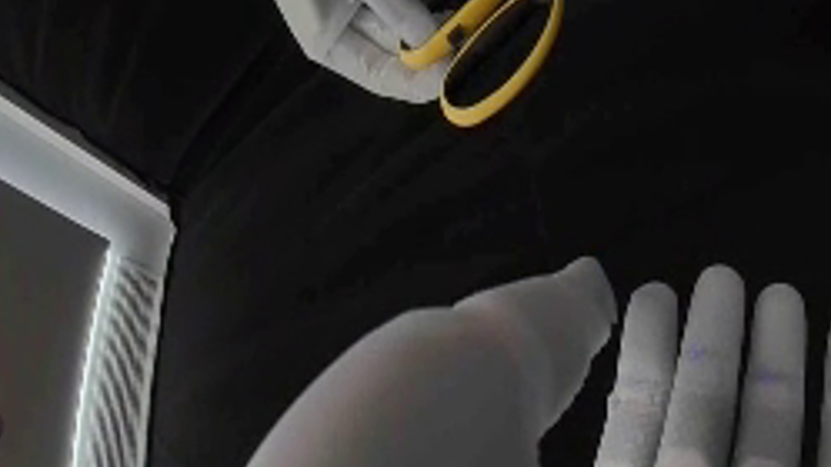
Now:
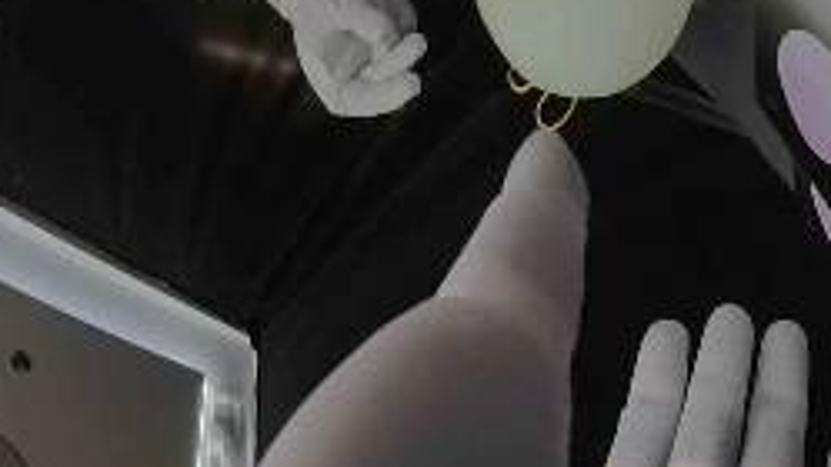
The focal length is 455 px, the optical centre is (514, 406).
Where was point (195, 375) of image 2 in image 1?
[99, 241]
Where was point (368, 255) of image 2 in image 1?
[306, 120]
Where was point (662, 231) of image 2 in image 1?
[690, 141]
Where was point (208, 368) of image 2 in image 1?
[116, 235]
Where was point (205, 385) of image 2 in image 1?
[109, 254]
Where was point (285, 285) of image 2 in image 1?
[213, 148]
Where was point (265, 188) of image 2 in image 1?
[198, 27]
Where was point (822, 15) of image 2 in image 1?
out of view
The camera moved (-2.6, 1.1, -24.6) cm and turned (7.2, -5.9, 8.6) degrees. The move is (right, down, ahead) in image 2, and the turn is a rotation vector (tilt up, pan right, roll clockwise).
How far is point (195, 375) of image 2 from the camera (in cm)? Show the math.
Same point in image 1: (99, 241)
Lens distortion: too large to triangulate
Depth ~ 137.7 cm
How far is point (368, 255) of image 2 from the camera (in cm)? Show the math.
Same point in image 1: (306, 120)
Lens distortion: too large to triangulate
Depth ~ 129.0 cm
